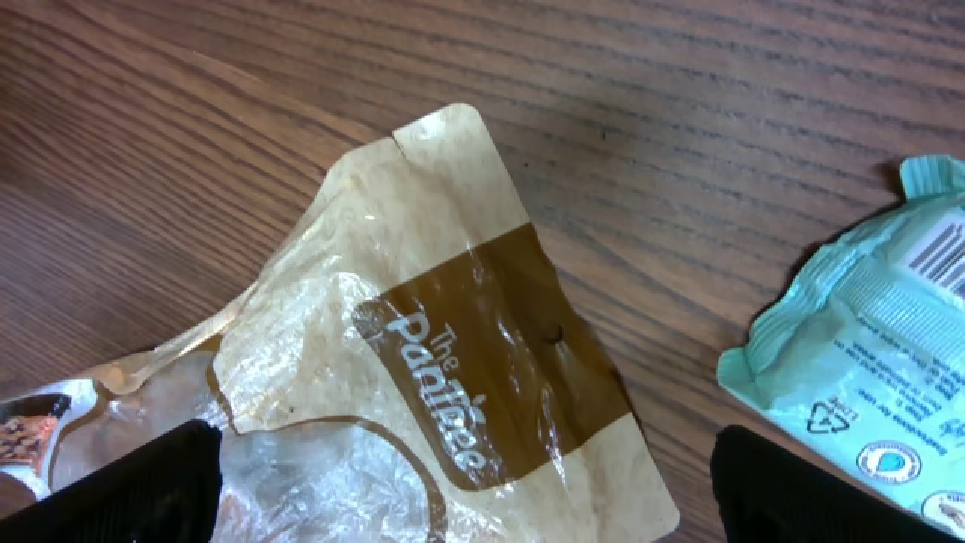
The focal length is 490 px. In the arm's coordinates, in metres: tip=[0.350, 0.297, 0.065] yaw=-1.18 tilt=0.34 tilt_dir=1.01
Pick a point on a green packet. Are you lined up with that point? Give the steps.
Green packet: pixel (846, 370)
Going straight down, the gripper lands at: (514, 358)
Error right in the picture ~ 0.085 m
Error up in the picture ~ 0.005 m (measured in the arm's xy plane; from this camera angle, the point appears below the landing spot)
Picture right, in the arm's axes = (cos(yaw), sin(yaw)) = (cos(-1.18), sin(-1.18)) = (0.381, -0.925)
Picture up, in the arm's axes = (-sin(yaw), cos(yaw)) = (0.925, 0.381)
Move = error right * picture right + error up * picture up = 0.085 * (0.381, -0.925) + 0.005 * (0.925, 0.381) = (0.037, -0.077) m
New position = tip + move = (0.350, 0.297) + (0.037, -0.077) = (0.387, 0.220) m
Distance to move = sqrt(0.037**2 + (-0.077)**2) = 0.085 m
Lined up (within 0.02 m)? 0.085 >= 0.02, so no
